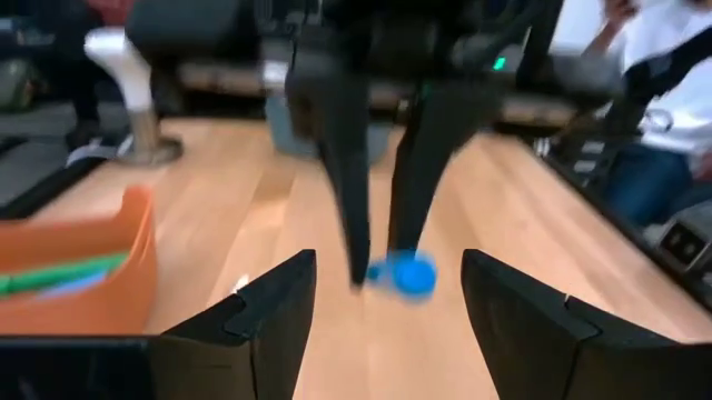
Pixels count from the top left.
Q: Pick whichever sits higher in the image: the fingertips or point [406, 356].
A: the fingertips
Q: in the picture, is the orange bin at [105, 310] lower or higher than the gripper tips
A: lower
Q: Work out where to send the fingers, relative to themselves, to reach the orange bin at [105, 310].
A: left 18.5 centimetres; down 9.7 centimetres; forward 10.8 centimetres
